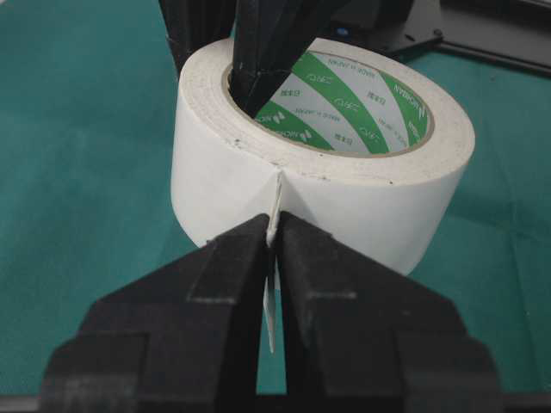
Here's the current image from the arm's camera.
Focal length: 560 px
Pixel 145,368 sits 67mm from the camera.
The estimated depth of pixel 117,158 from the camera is 390mm.
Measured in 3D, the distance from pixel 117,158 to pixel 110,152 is 8mm.
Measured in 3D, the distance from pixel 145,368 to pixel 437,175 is 119mm.
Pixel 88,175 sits 376mm from the camera.
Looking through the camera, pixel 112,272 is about 326mm away.
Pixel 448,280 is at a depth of 356mm.
